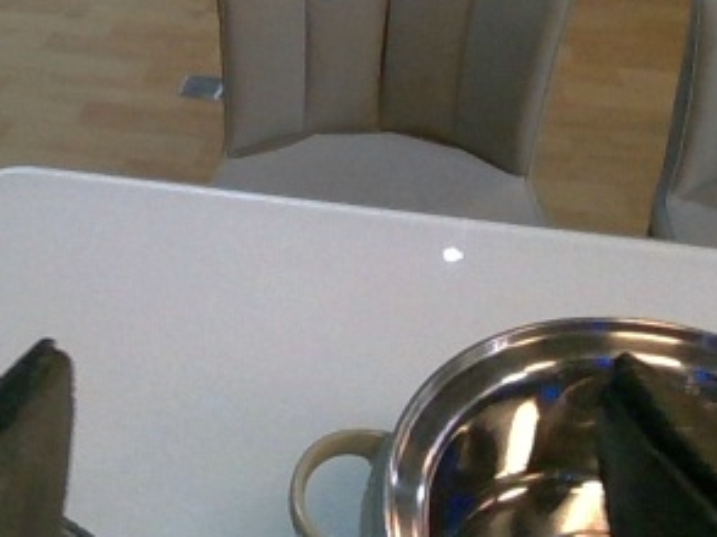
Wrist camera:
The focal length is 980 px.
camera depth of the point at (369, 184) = 138.4 centimetres
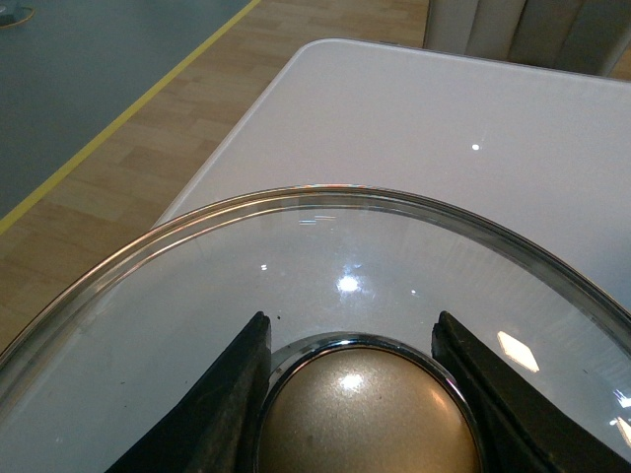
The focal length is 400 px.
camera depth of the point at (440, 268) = 17.9 centimetres
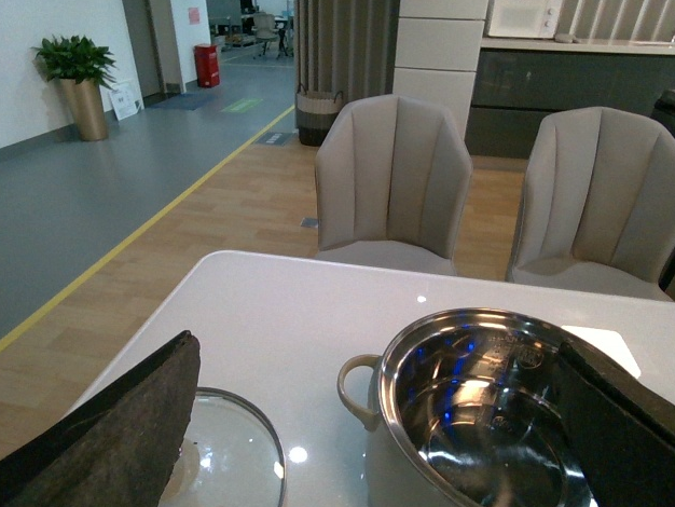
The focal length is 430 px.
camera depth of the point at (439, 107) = 133.6 centimetres
